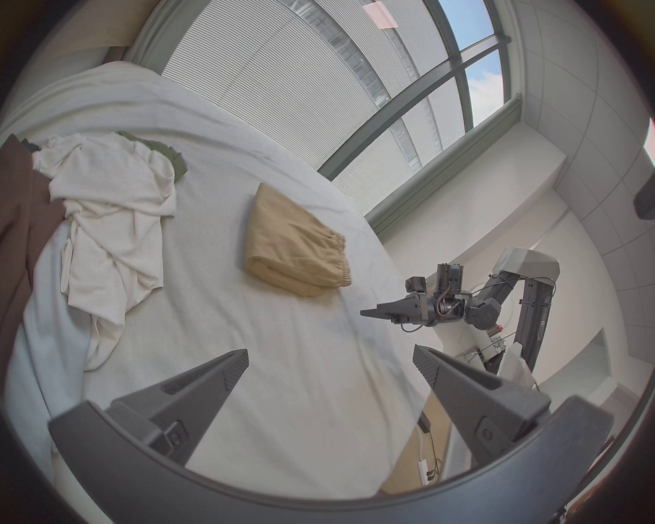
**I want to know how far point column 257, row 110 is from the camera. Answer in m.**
0.835 meters.

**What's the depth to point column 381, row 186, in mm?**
1681 millimeters.

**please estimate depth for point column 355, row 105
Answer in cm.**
102.4 centimeters.

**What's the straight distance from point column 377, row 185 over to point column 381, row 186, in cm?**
6.3 centimeters.

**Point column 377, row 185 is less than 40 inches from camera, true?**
No.

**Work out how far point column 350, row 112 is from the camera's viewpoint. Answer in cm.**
106.2 centimeters.

